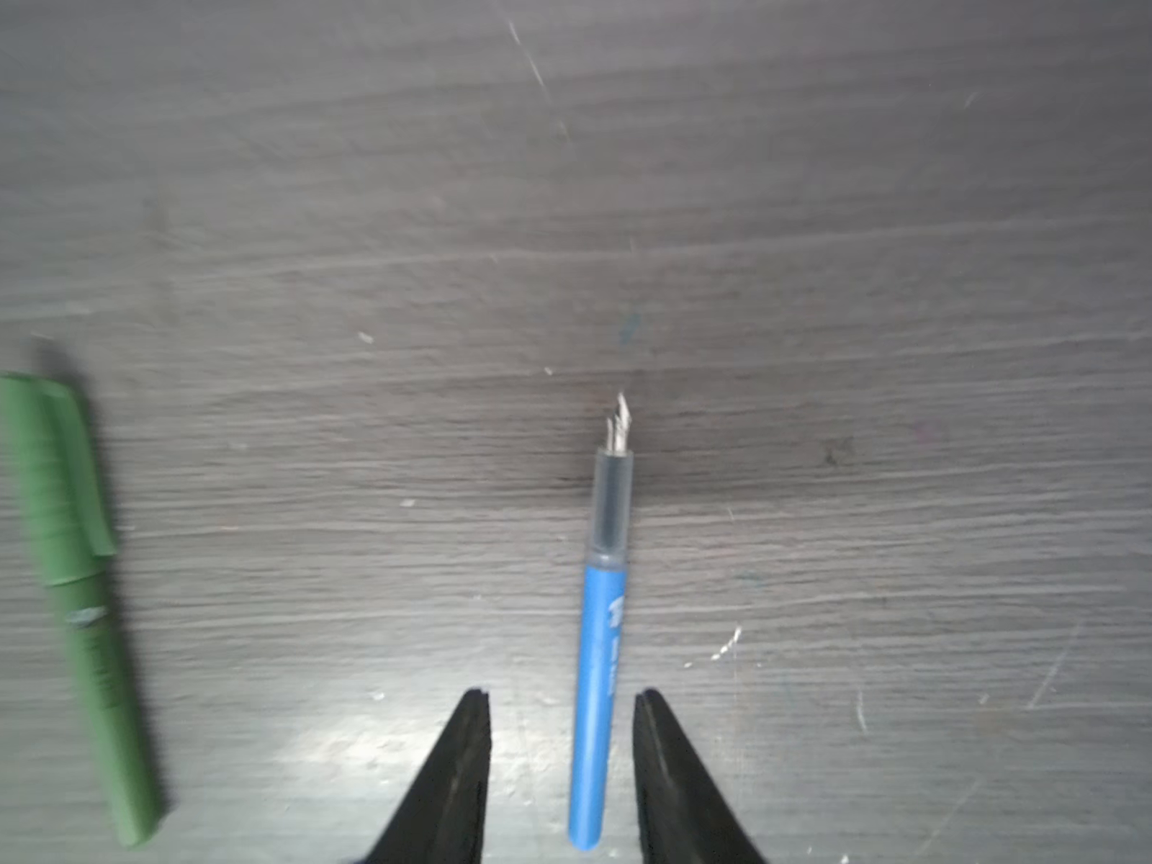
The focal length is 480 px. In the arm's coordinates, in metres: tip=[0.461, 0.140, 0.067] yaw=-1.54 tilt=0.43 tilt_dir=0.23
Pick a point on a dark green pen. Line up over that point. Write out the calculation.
Dark green pen: pixel (92, 674)
Spot straight below the gripper: (574, 609)
Gap right in the image ≈ -0.143 m
Gap up in the image ≈ -0.018 m
Image right, in the arm's axes = (cos(yaw), sin(yaw)) = (cos(-1.54), sin(-1.54)) = (0.031, -1.000)
Image up, in the arm's axes = (-sin(yaw), cos(yaw)) = (1.000, 0.031)
Move = gap right · image right + gap up · image up = -0.143 · (0.031, -1.000) + (-0.018) · (1.000, 0.031) = (-0.022, 0.142) m
New position = tip + move = (0.461, 0.140) + (-0.022, 0.142) = (0.439, 0.282) m
Distance to move = √((-0.022)² + 0.142²) = 0.144 m
Already lined up (within 0.02 m)? 0.144 ≥ 0.02, so no
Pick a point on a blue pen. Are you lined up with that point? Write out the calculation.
Blue pen: pixel (600, 674)
Spot straight below the gripper: (574, 609)
Gap right in the image ≈ 0.008 m
Gap up in the image ≈ -0.013 m
Image right, in the arm's axes = (cos(yaw), sin(yaw)) = (cos(-1.54), sin(-1.54)) = (0.031, -1.000)
Image up, in the arm's axes = (-sin(yaw), cos(yaw)) = (1.000, 0.031)
Move = gap right · image right + gap up · image up = 0.008 · (0.031, -1.000) + (-0.013) · (1.000, 0.031) = (-0.013, -0.008) m
New position = tip + move = (0.461, 0.140) + (-0.013, -0.008) = (0.448, 0.132) m
Distance to move = √((-0.013)² + (-0.008)²) = 0.015 m
Lined up (within 0.02 m)? 0.015 < 0.02, so yes
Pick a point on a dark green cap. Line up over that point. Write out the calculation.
Dark green cap: pixel (50, 463)
Spot straight below the gripper: (574, 609)
Gap right in the image ≈ -0.149 m
Gap up in the image ≈ 0.042 m
Image right, in the arm's axes = (cos(yaw), sin(yaw)) = (cos(-1.54), sin(-1.54)) = (0.031, -1.000)
Image up, in the arm's axes = (-sin(yaw), cos(yaw)) = (1.000, 0.031)
Move = gap right · image right + gap up · image up = -0.149 · (0.031, -1.000) + 0.042 · (1.000, 0.031) = (0.037, 0.150) m
New position = tip + move = (0.461, 0.140) + (0.037, 0.150) = (0.498, 0.290) m
Distance to move = √(0.037² + 0.150²) = 0.154 m
Already lined up (within 0.02 m)? 0.154 ≥ 0.02, so no
